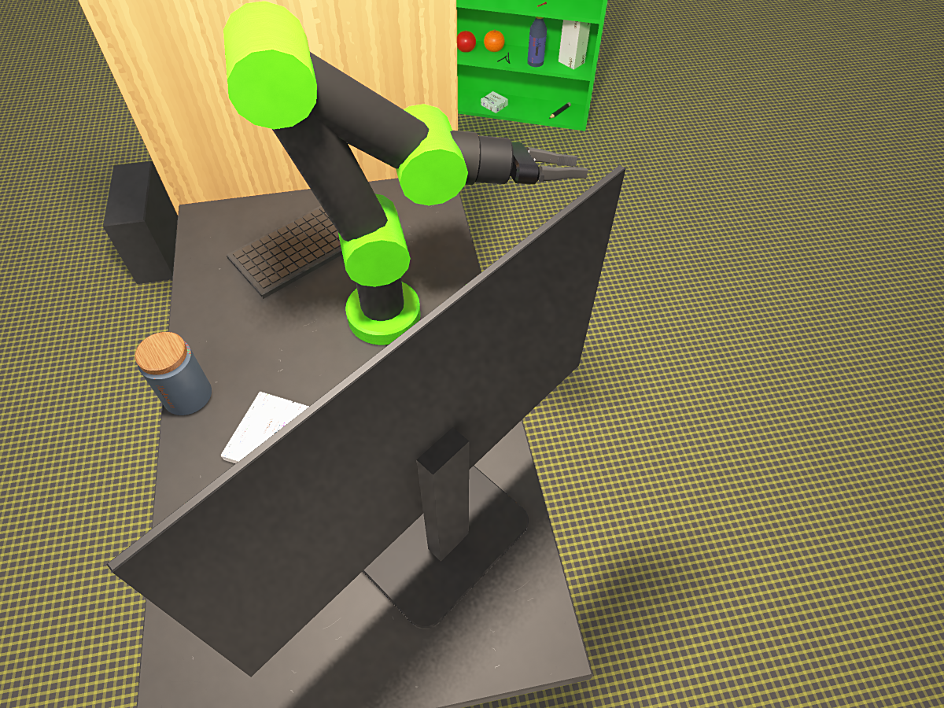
Who is nearer to the camera, the jar at <173, 373> or the spot at pixel <284, 270>?
Answer: The jar at <173, 373>.
How far is the spot at pixel <923, 44> located from the monitor at <386, 460> (meters)?
Answer: 3.60m.
Length of the straight line joining the jar at <173, 373> and the keyboard at <288, 252> (meters)?
Answer: 0.36m.
Depth estimate for the spot at pixel <55, 45>, please. Answer in meters.
Answer: 3.04m.
In this picture, how far from the camera is the monitor at <386, 460> (meters)?
Answer: 0.66m.
In terms of distance from the camera, does the spot at pixel <419, 545> exceed the keyboard at <288, 252>?
Answer: No.
